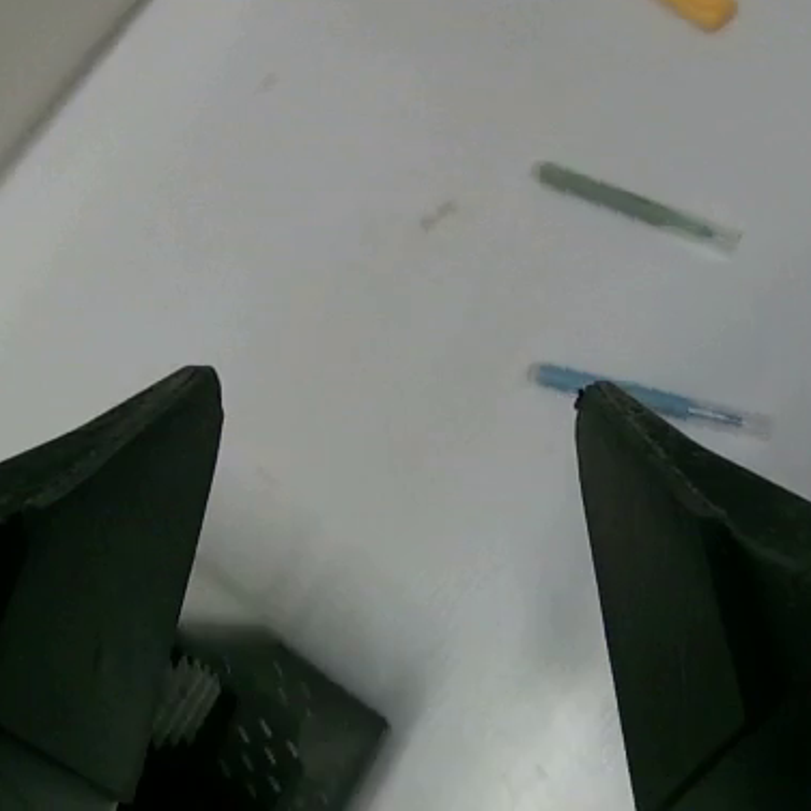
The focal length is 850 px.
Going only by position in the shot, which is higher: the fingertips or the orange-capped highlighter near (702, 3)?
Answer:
The orange-capped highlighter near (702, 3).
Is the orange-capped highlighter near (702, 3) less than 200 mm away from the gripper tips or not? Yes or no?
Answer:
No.
